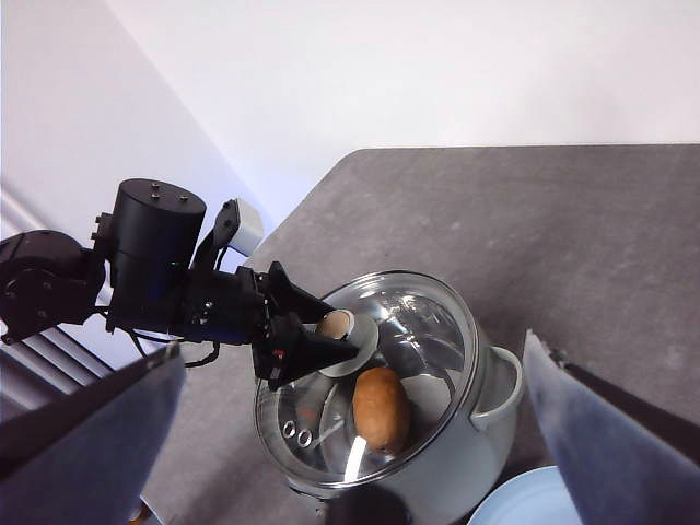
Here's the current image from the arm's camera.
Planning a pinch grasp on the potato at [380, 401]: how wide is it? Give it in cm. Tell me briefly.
The true width of the potato at [380, 401] is 5.5 cm.

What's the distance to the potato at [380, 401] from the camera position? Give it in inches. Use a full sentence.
The range from the camera to the potato at [380, 401] is 18.8 in.

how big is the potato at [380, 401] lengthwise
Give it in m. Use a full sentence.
The physical length of the potato at [380, 401] comes to roughly 0.082 m.

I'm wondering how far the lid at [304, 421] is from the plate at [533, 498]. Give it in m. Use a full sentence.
The direct distance between the plate at [533, 498] and the lid at [304, 421] works out to 0.237 m.

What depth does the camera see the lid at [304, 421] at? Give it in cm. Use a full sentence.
The range from the camera to the lid at [304, 421] is 53.5 cm.

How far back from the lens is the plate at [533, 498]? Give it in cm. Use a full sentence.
From where the picture was taken, the plate at [533, 498] is about 44.6 cm away.

